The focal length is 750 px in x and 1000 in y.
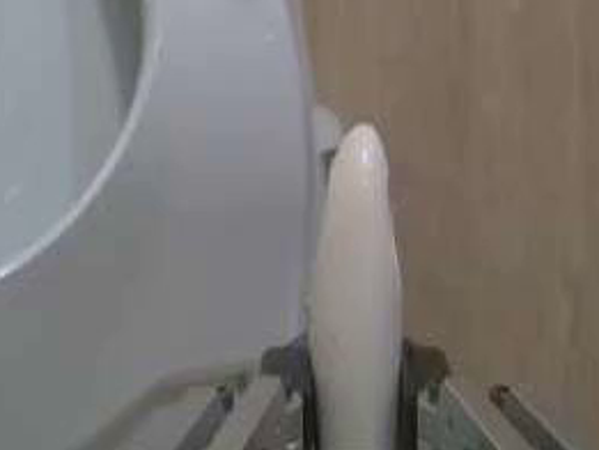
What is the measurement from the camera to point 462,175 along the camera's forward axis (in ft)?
2.125

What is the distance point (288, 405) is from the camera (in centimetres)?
16.6

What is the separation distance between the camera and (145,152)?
0.322 meters

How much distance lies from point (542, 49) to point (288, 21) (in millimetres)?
295

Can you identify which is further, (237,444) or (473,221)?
(473,221)

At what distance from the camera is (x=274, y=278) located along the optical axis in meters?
0.367

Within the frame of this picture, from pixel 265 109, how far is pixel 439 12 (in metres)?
0.361

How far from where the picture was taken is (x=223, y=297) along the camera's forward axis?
0.349m

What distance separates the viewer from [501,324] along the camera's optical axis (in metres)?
0.610

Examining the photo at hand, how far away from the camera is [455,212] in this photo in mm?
652

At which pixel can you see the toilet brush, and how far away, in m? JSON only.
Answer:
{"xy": [354, 290], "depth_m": 0.180}

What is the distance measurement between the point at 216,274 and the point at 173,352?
3.3 centimetres

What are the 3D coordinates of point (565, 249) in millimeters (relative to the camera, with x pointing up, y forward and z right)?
(-13, 570, 204)

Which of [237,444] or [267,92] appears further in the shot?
[267,92]

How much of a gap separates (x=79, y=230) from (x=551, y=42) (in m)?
0.422

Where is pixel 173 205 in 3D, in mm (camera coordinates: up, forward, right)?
(7, 331, -57)

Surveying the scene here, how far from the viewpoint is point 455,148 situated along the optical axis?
65.6 centimetres

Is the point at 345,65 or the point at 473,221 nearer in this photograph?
the point at 473,221
